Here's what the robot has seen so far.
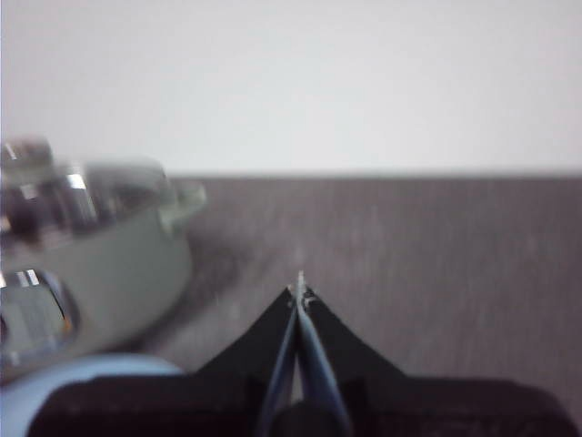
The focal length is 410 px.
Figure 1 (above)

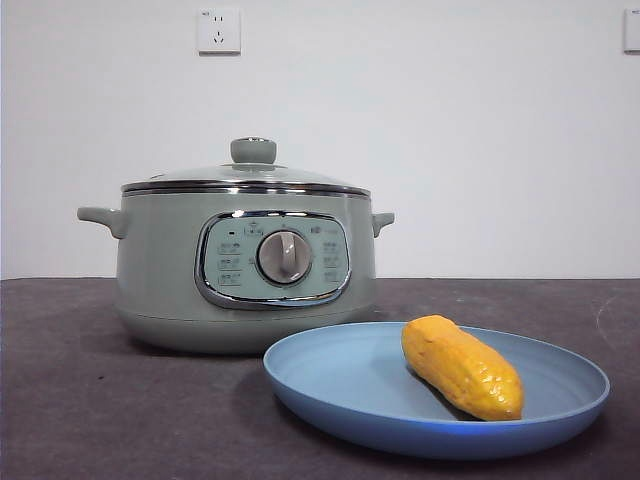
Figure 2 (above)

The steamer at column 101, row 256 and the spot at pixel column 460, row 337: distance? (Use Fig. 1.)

30.9 centimetres

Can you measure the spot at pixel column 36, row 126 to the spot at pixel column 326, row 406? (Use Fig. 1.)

108.1 centimetres

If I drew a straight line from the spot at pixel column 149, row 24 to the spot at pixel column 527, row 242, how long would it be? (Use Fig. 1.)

73.6 centimetres

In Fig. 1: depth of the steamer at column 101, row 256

32.7 centimetres

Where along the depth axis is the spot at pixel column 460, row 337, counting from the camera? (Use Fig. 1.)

36.1 centimetres

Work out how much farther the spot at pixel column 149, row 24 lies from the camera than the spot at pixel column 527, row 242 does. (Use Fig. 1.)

27.9 centimetres

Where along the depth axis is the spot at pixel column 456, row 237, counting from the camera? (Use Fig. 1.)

52.6 centimetres

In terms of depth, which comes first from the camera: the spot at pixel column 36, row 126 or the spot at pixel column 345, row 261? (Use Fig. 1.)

the spot at pixel column 345, row 261

